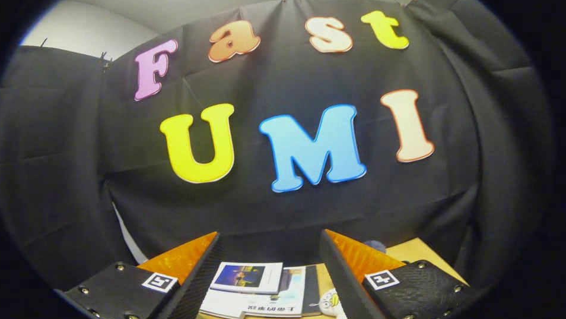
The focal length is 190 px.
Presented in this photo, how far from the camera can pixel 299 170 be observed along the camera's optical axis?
0.692 meters

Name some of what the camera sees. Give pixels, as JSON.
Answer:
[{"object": "small toy", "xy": [330, 303]}]

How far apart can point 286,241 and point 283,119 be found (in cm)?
53.7

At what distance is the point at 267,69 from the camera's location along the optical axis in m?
0.668

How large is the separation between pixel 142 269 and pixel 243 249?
30.55 inches

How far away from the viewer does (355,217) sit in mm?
667

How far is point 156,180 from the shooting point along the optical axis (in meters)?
0.740

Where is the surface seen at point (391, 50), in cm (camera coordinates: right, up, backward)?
(47.4, 53.1, -60.9)

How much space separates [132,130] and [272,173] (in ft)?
2.405

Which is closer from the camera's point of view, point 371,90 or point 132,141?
point 371,90

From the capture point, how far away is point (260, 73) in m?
0.672

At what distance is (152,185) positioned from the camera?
74.4cm

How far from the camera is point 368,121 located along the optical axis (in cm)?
64.6

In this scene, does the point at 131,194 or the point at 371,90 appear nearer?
the point at 371,90

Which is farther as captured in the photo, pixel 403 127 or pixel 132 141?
pixel 132 141

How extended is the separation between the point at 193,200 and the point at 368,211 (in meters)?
0.697

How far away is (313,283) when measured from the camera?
1.628ft

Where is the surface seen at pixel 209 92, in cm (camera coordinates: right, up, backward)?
(-29.2, 30.5, -69.7)
